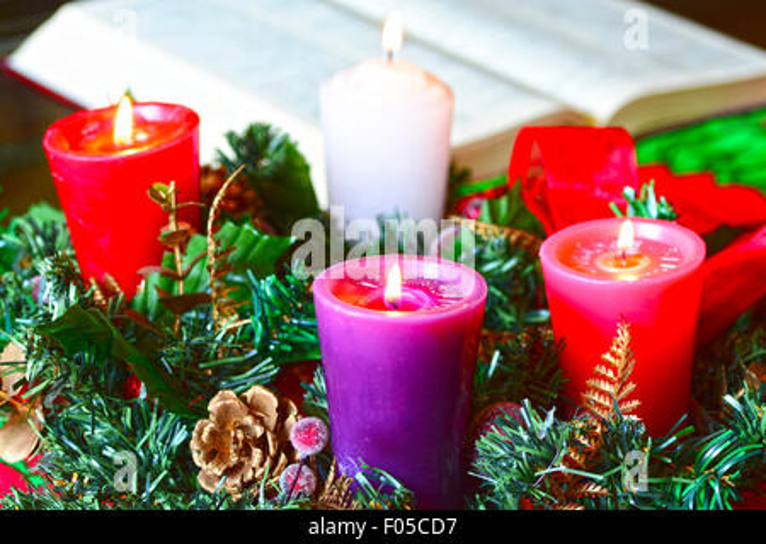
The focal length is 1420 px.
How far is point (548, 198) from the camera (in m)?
0.51
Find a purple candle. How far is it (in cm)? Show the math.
Position in the image: (400, 368)
Edges: (390, 255), (419, 507)
Apparent size = √((419 − 390)² + (507 − 255)²) = 254 px
Physical size ≈ 7.2 cm
Depth = focal length × physical size / apparent size = 1420 × 7.2 / 254 = 40.3 cm
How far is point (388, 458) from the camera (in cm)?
41.3
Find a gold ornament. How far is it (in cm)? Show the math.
Position in the image: (594, 424)
Edges: (564, 509), (628, 325)
Apparent size = √((628 − 564)² + (509 − 325)²) = 195 px
Physical size ≈ 5.7 cm
Depth = focal length × physical size / apparent size = 1420 × 5.7 / 195 = 41.5 cm
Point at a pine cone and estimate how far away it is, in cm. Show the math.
Position in the image: (244, 439)
Edges: (200, 483), (288, 400)
Apparent size = √((288 − 200)² + (483 − 400)²) = 121 px
Physical size ≈ 3.7 cm
Depth = focal length × physical size / apparent size = 1420 × 3.7 / 121 = 43.4 cm
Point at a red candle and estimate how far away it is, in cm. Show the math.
Position in the image: (632, 294)
Edges: (598, 220), (669, 429)
Apparent size = √((669 − 598)² + (429 − 220)²) = 221 px
Physical size ≈ 6.7 cm
Depth = focal length × physical size / apparent size = 1420 × 6.7 / 221 = 43.0 cm
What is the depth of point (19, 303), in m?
0.50
